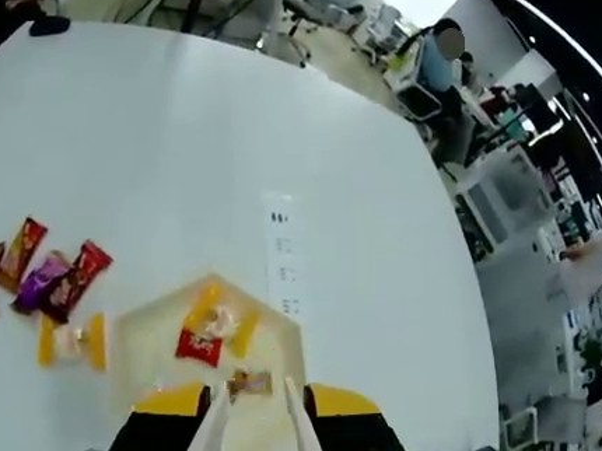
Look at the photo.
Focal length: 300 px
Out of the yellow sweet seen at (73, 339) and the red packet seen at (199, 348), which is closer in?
The yellow sweet
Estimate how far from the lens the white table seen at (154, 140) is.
37.0 centimeters
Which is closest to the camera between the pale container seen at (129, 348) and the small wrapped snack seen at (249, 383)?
The pale container
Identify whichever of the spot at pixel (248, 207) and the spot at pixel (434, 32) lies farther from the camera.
The spot at pixel (434, 32)
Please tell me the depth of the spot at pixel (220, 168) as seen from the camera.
40.7 centimeters
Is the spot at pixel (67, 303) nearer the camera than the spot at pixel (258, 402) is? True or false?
True
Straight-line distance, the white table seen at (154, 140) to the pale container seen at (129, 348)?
28.0 centimeters
